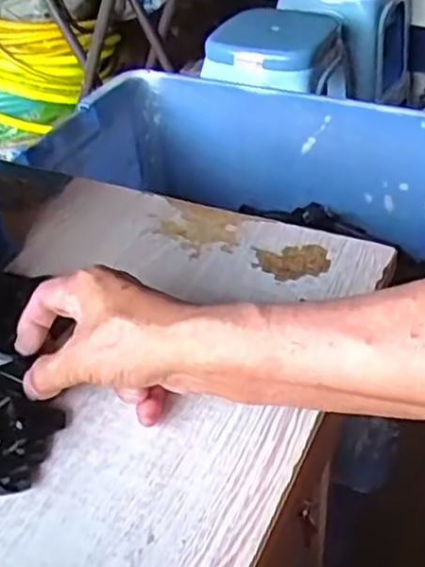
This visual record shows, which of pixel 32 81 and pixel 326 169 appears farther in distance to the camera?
pixel 32 81

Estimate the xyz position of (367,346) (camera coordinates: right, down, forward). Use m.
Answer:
(0.075, 0.030, 0.336)

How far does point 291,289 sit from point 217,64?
1194 millimetres

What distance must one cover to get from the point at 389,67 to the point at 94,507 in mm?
1978

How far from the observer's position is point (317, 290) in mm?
511

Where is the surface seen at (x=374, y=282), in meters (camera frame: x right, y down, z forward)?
(0.121, -0.001, 0.515)

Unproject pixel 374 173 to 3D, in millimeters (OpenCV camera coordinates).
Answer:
(209, -142, 882)

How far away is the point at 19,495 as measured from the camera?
0.40 metres

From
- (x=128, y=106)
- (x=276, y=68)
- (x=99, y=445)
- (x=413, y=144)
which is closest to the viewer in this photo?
(x=99, y=445)

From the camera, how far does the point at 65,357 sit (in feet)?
1.30

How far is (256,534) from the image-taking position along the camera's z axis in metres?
0.37

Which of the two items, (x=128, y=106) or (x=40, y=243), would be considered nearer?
(x=40, y=243)

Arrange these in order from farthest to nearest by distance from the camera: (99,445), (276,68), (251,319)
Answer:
(276,68)
(99,445)
(251,319)

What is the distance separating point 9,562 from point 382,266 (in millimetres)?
327

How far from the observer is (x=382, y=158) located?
863 mm

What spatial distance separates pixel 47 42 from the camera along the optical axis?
71.83 inches

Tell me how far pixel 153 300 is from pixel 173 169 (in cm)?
66.0

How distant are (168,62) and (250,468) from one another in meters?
1.90

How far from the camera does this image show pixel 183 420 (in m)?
0.43

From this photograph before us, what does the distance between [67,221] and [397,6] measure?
1.70 meters

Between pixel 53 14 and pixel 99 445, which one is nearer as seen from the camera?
pixel 99 445

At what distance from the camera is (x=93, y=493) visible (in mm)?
394

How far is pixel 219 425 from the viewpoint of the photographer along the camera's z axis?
42.9 centimetres
